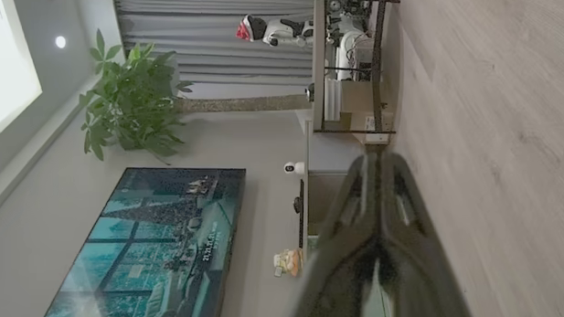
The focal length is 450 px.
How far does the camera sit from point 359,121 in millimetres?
2452

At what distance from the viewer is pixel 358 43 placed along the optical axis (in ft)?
9.851

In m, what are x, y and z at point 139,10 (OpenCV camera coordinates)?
(-1.146, -1.211, 3.897)

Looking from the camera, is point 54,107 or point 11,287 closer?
point 11,287

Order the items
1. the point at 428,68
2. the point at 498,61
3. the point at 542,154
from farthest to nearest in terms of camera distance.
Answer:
1. the point at 428,68
2. the point at 498,61
3. the point at 542,154

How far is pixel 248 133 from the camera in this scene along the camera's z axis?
10.736 feet

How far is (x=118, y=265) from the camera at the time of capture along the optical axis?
2458 mm

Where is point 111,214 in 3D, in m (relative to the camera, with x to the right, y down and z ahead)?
(-0.883, 0.286, 2.736)

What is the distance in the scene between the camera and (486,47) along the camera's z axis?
3.767ft

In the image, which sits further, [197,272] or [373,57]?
[373,57]

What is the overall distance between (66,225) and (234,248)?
3.191ft

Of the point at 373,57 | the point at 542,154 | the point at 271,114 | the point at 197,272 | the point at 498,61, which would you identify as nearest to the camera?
the point at 542,154

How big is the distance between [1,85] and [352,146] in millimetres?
2578

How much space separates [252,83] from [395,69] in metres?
1.647

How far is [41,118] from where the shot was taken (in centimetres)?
374.8

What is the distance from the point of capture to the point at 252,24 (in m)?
3.478

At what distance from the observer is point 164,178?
2908 millimetres

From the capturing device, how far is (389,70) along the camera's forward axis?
8.619 ft

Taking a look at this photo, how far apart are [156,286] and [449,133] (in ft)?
5.042

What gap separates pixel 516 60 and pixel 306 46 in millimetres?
2723

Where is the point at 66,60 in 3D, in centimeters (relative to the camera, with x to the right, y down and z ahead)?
(-168.6, -79.2, 395.9)

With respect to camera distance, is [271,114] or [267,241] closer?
[267,241]

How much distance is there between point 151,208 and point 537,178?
7.257ft
